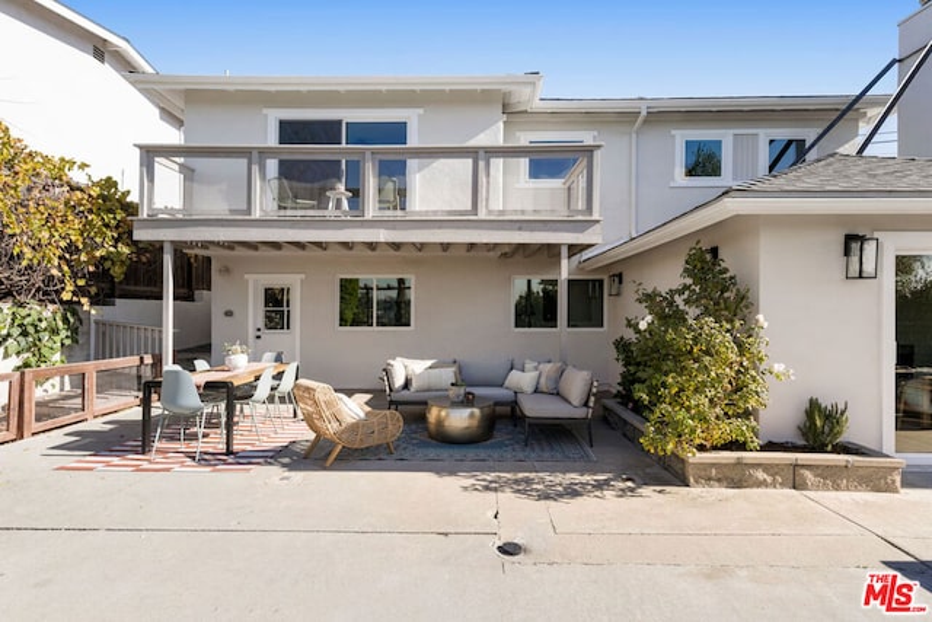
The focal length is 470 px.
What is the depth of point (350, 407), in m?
5.234
